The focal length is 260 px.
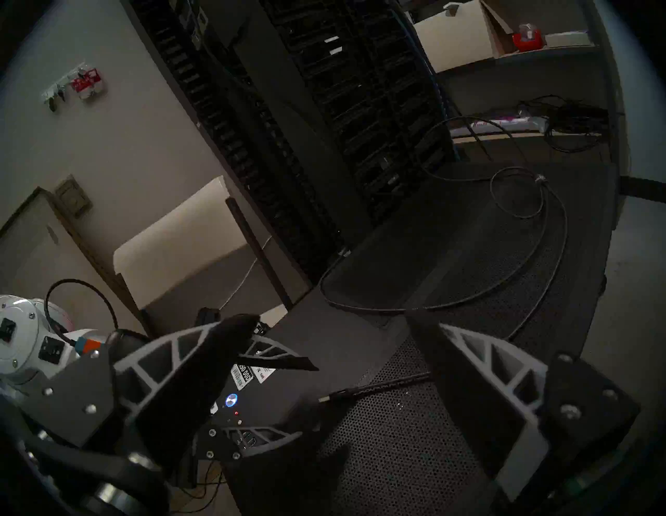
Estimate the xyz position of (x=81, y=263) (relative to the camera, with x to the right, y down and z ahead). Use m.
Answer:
(-0.818, 0.040, 0.696)

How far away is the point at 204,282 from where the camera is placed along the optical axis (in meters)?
1.077

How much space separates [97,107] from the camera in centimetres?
71.6

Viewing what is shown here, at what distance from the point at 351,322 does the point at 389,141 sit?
0.350 metres

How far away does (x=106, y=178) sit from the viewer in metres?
0.791

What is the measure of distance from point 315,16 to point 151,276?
807mm

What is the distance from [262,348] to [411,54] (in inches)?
22.87

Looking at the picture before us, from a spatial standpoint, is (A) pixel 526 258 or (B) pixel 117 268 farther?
(B) pixel 117 268

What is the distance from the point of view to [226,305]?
114.5cm

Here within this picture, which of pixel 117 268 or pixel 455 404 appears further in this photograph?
pixel 117 268

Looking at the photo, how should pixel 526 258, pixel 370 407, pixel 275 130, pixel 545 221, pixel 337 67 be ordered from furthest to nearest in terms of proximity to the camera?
pixel 275 130, pixel 337 67, pixel 545 221, pixel 526 258, pixel 370 407

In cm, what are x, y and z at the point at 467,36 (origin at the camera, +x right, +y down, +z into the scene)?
(55.0, -86.2, 83.3)

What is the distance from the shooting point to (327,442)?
20.8 cm

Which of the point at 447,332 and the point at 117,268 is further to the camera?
the point at 117,268

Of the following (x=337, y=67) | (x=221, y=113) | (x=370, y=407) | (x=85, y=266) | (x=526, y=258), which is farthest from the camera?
(x=221, y=113)

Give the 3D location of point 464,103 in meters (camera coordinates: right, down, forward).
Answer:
(0.747, -0.824, 1.284)

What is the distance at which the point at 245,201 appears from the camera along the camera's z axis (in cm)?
111.6

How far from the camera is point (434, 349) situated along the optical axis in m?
0.088

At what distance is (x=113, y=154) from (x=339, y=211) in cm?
89.0

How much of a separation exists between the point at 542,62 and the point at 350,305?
1.412 m

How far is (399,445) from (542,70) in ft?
4.980

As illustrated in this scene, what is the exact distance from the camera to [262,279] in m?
1.221

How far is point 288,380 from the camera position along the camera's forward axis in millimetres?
284
